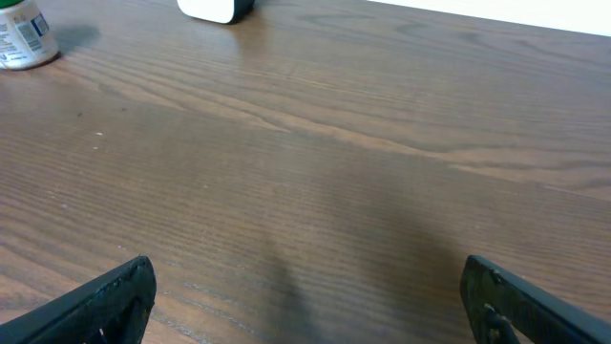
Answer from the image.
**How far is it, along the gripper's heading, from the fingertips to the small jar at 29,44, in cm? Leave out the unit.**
28.0

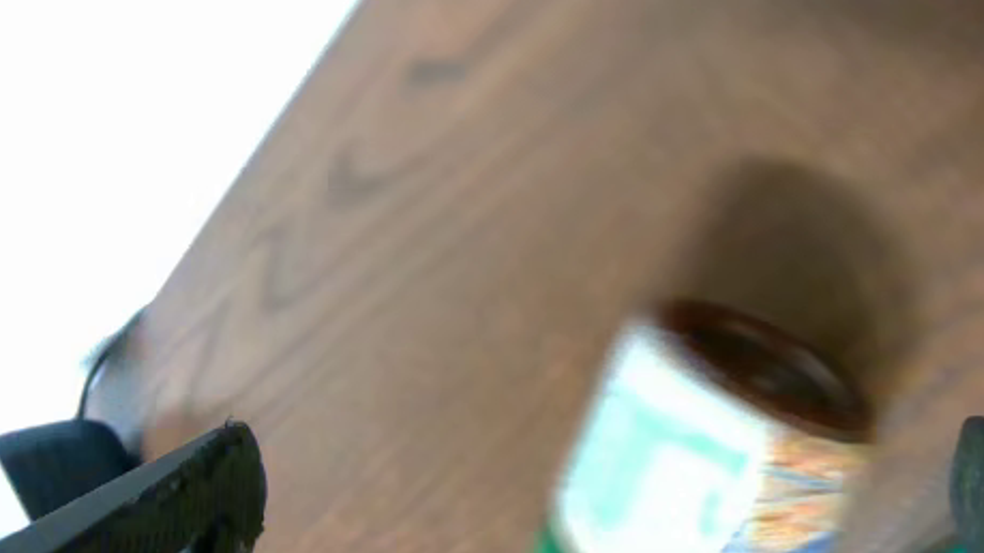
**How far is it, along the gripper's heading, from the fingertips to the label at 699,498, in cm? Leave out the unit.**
4.2

